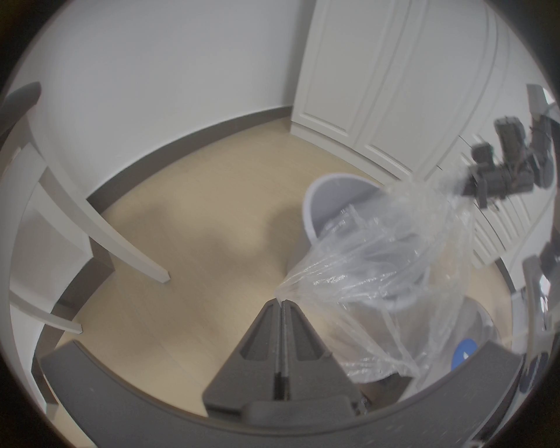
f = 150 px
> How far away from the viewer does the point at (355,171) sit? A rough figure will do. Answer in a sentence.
The point at (355,171) is at a depth of 74 cm.
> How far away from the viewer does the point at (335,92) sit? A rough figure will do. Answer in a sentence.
The point at (335,92) is at a depth of 55 cm.
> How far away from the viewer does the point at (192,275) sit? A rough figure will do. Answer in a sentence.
The point at (192,275) is at a depth of 34 cm.
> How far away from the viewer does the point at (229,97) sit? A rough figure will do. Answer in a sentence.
The point at (229,97) is at a depth of 59 cm.
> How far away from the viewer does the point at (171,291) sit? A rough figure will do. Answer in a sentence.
The point at (171,291) is at a depth of 31 cm.
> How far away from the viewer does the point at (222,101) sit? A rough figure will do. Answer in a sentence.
The point at (222,101) is at a depth of 57 cm.
